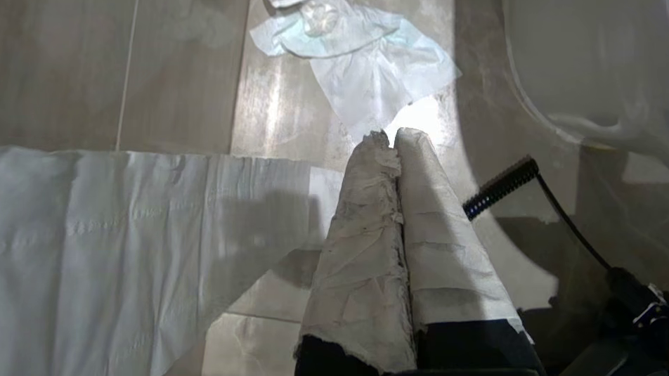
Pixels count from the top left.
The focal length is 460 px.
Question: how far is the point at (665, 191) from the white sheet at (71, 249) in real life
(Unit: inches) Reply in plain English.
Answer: They're about 27.2 inches apart.

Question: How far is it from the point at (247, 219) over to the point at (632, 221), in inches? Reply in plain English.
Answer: Approximately 20.9 inches.

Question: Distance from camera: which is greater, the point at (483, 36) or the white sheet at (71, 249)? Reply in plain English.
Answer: The more distant is the point at (483, 36).

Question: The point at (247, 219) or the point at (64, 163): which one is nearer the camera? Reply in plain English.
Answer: The point at (64, 163) is closer.

